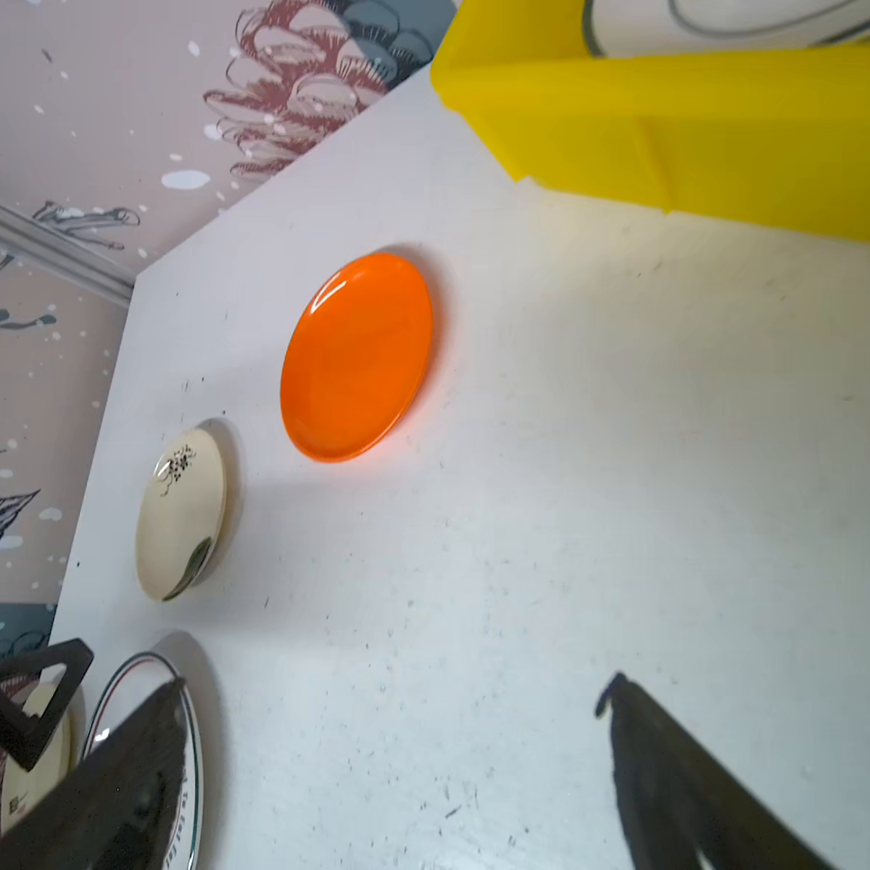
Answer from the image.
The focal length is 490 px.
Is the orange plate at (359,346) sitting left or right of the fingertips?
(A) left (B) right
A
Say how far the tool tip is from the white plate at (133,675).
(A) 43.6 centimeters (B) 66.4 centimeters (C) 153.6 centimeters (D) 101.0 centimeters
A
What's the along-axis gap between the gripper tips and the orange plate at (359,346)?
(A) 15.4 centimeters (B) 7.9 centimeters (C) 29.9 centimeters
C
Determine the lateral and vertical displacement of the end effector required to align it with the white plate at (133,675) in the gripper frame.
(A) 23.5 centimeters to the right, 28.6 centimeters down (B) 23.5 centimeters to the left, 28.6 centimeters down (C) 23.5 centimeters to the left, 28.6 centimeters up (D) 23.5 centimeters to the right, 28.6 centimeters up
B
